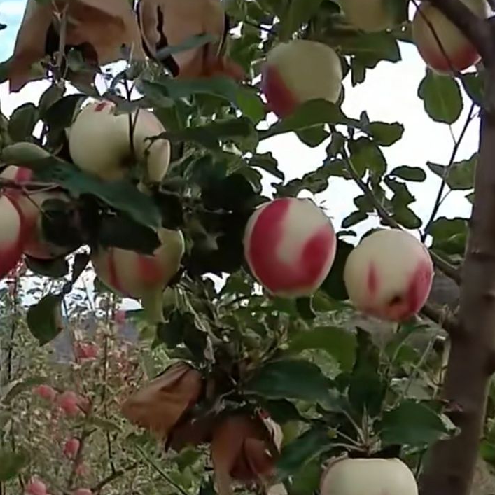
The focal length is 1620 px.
Query: Could you estimate how far pixel (114, 112) is from the camera? Use metres. Format: JSON
Result: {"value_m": 1.22}
Query: The brown paper wrapper at (83, 24) is how far from the camera? Use metres. Format: JSON
Result: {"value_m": 1.36}
Query: Could you tell me how far apart the apple at (290, 247) and the green leaf at (101, 190) really are? Use metres. Format: JSON
Result: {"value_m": 0.16}
Query: How far does the apple at (290, 247) lie from the point of view of this shot? Use metres. Format: JSON
Result: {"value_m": 1.26}
Query: How much distance separates the camera from the green leaf at (101, 190)? Use metres. Format: JSON
Result: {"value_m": 1.19}
